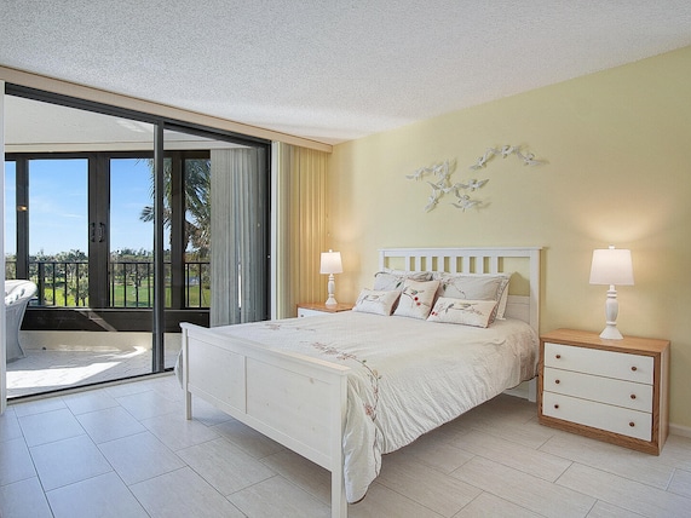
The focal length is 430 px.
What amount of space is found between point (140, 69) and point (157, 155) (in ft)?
3.55

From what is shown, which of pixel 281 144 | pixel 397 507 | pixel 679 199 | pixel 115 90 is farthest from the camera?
pixel 281 144

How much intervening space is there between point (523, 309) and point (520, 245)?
1.76ft

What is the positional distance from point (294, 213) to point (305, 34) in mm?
2577

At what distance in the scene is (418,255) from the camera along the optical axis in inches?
170

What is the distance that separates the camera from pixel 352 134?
4874 millimetres

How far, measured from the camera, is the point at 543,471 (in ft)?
7.74

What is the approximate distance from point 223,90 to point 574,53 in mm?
2637

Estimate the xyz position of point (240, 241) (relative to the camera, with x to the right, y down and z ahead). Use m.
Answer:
(-1.18, -0.20, 4.85)

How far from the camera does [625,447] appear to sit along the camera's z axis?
2643mm

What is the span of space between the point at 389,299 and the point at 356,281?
4.02 ft

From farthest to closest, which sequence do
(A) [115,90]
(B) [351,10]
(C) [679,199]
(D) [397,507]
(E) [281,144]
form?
(E) [281,144] > (A) [115,90] > (C) [679,199] > (B) [351,10] > (D) [397,507]

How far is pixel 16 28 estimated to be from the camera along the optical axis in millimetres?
2585

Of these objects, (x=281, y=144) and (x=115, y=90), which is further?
(x=281, y=144)

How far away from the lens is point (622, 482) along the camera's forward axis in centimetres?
224

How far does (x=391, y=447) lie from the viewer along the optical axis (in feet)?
6.93

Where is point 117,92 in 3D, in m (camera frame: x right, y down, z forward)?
(-1.92, -1.41, 3.64)

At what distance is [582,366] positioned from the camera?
9.20 ft

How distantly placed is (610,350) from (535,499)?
3.72 ft

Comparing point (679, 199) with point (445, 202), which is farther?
point (445, 202)

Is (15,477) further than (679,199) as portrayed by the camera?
No

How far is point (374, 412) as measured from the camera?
2.02 m

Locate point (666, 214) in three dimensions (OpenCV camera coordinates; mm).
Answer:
(2160, -298, 2887)
